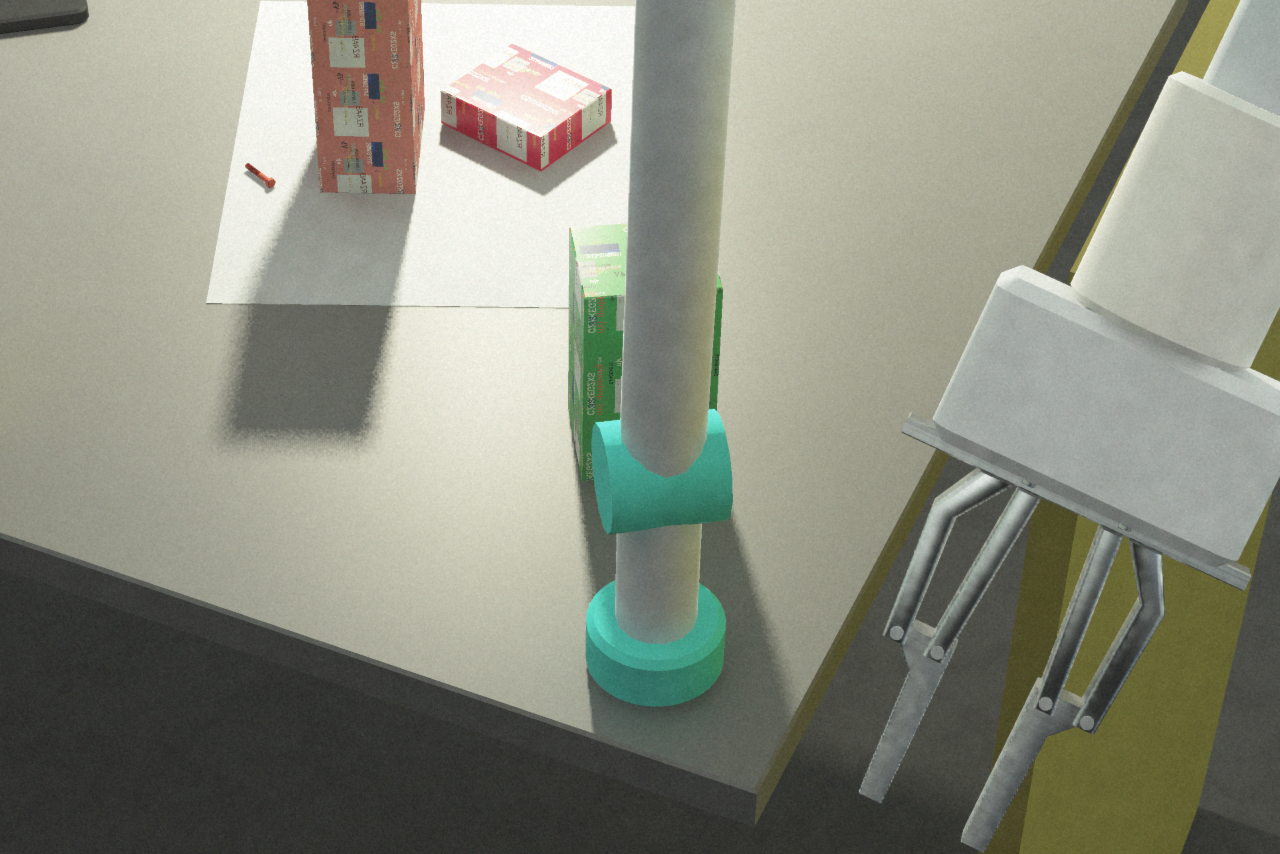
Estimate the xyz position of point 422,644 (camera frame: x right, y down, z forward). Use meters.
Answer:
(-0.117, 0.117, 1.474)

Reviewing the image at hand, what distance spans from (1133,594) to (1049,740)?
0.634 ft

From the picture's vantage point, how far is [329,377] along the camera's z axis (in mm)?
1639

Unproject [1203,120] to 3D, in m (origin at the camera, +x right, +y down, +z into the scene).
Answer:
(0.176, -0.096, 0.856)

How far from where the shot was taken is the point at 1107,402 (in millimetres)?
875

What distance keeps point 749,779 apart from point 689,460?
177mm

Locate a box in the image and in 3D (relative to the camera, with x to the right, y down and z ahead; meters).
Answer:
(526, 106), at (-0.075, -0.212, 1.808)

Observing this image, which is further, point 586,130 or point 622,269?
point 586,130

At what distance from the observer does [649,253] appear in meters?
1.255

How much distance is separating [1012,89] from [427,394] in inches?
19.99

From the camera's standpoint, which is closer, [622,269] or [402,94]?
[622,269]

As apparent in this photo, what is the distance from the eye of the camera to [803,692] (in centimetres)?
145.3

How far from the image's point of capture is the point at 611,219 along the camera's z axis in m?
1.763

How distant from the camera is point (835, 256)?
68.47 inches

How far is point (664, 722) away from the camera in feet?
4.707

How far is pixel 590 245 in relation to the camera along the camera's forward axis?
1520mm

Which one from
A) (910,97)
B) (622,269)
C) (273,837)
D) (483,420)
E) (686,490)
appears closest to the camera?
(686,490)

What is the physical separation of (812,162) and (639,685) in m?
0.509
